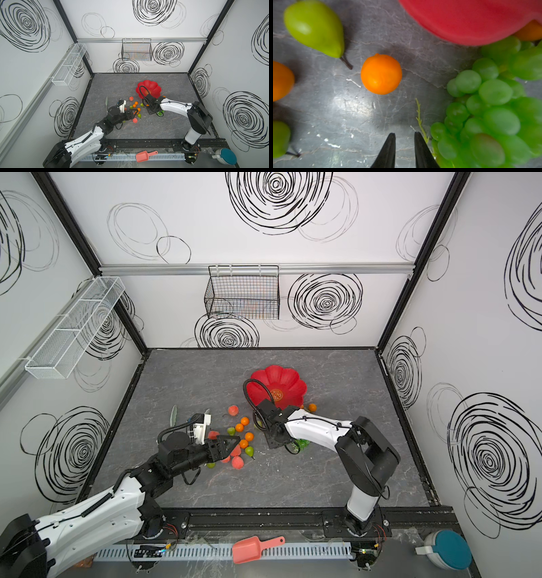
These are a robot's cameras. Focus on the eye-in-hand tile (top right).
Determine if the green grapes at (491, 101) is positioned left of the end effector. No
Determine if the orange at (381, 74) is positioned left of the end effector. Yes
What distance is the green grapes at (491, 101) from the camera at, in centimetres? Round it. 7cm
